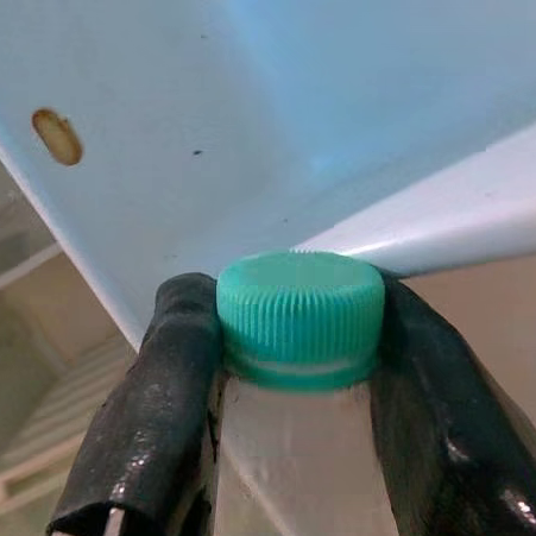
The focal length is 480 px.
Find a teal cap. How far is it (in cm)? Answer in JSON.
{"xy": [302, 307], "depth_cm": 7.3}
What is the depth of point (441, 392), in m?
0.062
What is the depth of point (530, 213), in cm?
6.4
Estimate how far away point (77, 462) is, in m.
0.059
